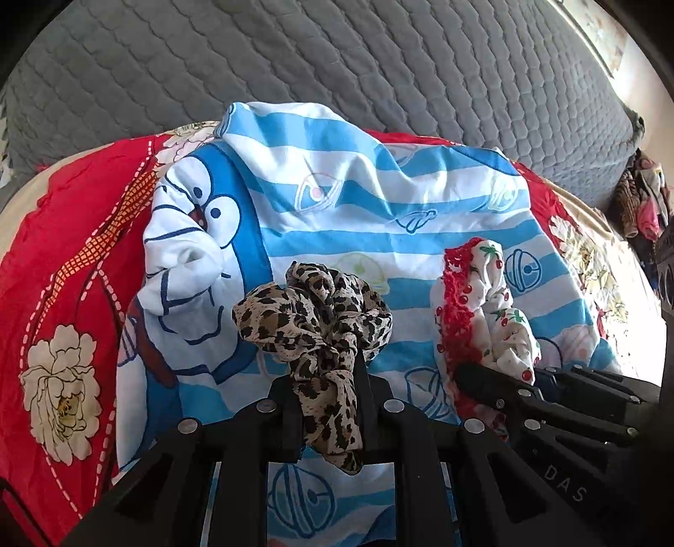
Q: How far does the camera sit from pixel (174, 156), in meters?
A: roughly 0.192 meters
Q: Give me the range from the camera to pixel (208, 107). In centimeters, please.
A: roughly 28.2 centimeters
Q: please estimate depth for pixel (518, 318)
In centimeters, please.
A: roughly 11.0 centimeters
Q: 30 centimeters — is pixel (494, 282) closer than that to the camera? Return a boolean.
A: true
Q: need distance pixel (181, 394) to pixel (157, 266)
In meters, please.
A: roughly 0.060 meters
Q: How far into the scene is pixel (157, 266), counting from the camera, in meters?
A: roughly 0.094 meters
